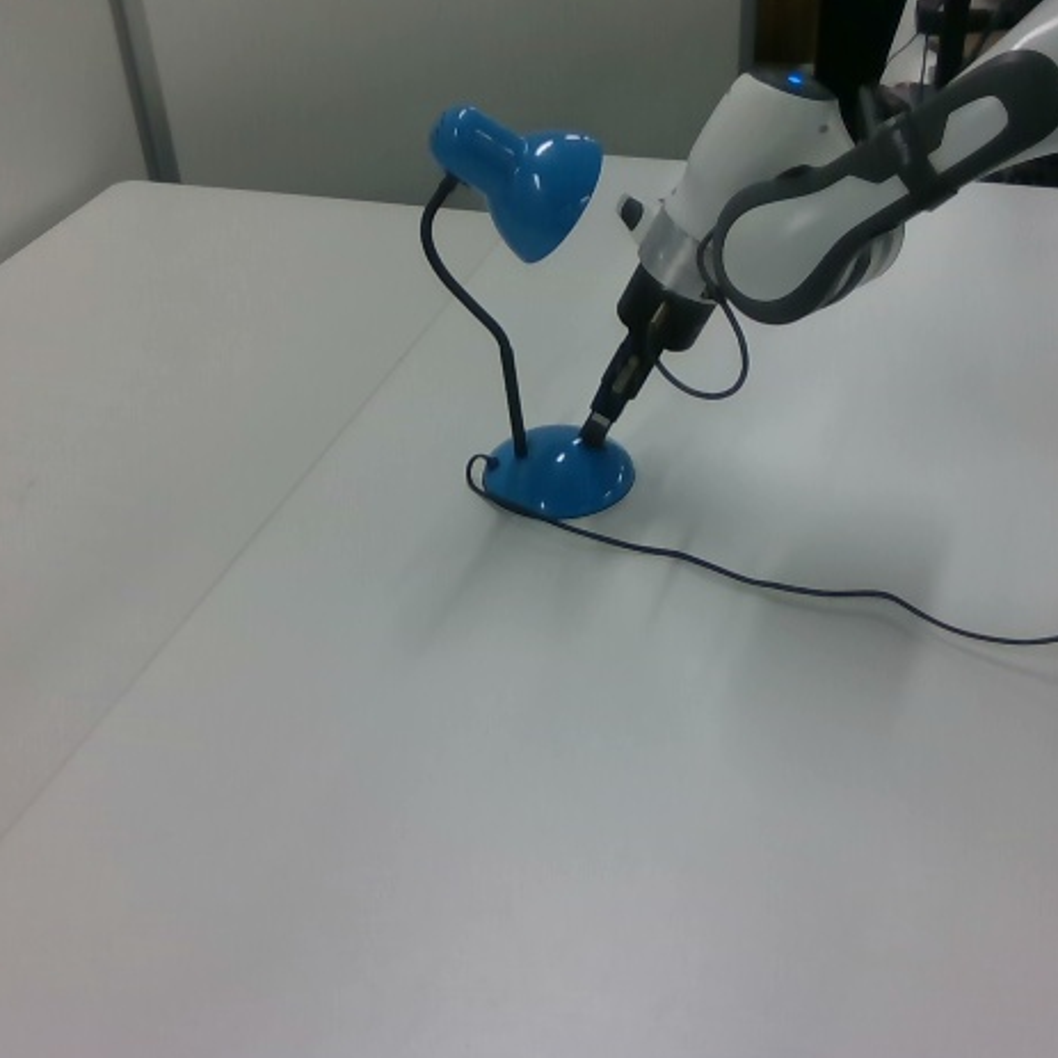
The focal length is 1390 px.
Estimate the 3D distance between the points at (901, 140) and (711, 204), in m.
0.19
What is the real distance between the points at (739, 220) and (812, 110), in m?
0.12
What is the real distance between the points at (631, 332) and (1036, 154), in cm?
35.5
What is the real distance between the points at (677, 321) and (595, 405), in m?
0.11
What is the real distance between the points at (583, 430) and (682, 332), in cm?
14.6
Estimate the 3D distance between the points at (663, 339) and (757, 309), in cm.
16.1
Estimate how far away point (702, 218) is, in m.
1.09
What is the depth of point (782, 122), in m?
1.03
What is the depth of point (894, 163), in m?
0.92
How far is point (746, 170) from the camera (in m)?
1.05
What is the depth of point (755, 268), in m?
0.98
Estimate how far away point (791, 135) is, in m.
1.04
